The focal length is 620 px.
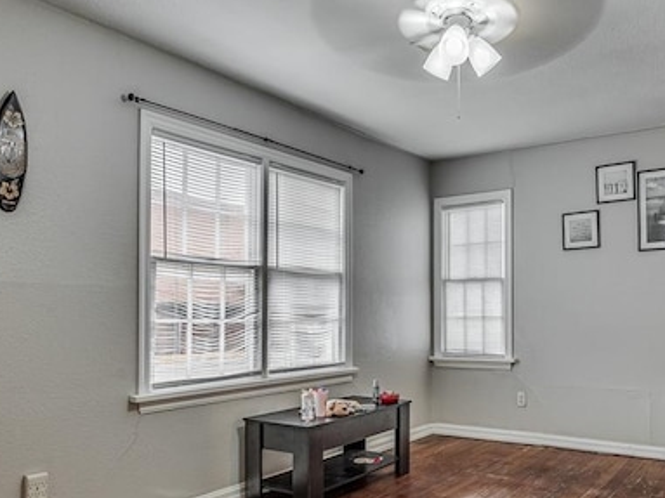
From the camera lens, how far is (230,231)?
400 cm

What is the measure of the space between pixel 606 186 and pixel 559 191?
408 millimetres

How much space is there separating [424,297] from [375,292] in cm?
76

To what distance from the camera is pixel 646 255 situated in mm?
4678

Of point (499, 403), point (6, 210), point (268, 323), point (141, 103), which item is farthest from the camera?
point (499, 403)

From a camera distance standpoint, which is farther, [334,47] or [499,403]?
[499,403]

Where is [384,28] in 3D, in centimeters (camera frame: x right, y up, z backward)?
(28, 112, -324)

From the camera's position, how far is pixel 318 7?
10.1 feet

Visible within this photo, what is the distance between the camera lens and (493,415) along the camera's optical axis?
5.40m

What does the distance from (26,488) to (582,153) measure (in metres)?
4.48

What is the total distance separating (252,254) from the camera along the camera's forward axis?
13.5 ft

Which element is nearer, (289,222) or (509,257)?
(289,222)

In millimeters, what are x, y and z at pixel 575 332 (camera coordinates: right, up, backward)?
(2049, -701, -5018)

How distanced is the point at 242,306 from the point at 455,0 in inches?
87.9

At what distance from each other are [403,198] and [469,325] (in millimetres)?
1322

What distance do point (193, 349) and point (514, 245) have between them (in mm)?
3020

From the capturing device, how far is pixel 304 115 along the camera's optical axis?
4591mm

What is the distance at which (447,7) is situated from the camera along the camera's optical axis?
9.24 ft

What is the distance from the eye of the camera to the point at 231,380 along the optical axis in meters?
3.90

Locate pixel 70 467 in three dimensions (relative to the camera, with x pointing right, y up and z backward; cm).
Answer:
(-122, -104, -311)

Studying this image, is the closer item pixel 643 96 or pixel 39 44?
pixel 39 44

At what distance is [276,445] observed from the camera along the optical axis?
375 cm

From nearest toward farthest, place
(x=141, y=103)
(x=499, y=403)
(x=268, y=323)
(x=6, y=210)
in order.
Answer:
(x=6, y=210) < (x=141, y=103) < (x=268, y=323) < (x=499, y=403)
